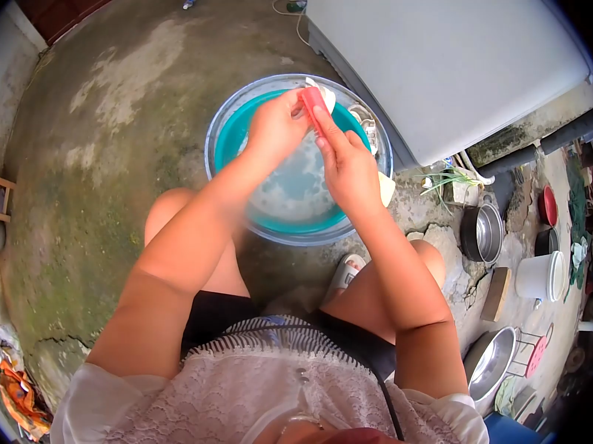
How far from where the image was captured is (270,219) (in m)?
0.541

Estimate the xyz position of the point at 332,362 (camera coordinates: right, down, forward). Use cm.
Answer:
(4.7, 17.3, 24.1)

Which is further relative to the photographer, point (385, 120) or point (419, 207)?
point (419, 207)

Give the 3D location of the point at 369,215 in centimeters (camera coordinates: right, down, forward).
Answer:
(9.8, -0.8, 29.5)

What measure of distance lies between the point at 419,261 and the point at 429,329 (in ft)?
0.366

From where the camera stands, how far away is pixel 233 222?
0.294m

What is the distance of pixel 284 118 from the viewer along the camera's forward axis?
277 mm

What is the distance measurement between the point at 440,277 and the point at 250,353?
35.9 centimetres

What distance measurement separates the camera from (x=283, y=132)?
281 mm

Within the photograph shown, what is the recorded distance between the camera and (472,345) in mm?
906

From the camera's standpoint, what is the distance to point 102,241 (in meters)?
0.690

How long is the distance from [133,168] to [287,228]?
0.733 m

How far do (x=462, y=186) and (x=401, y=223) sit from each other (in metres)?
0.417

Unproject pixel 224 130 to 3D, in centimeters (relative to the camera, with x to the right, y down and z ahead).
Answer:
(-15.7, -20.5, 46.1)

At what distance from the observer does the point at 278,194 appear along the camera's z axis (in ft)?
1.766

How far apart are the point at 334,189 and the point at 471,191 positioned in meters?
1.025

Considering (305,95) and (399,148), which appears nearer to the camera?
(305,95)

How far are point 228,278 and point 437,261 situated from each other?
0.395 metres

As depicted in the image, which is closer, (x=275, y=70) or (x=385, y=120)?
(x=385, y=120)

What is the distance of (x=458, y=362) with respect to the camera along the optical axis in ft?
0.688

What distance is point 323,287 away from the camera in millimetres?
784
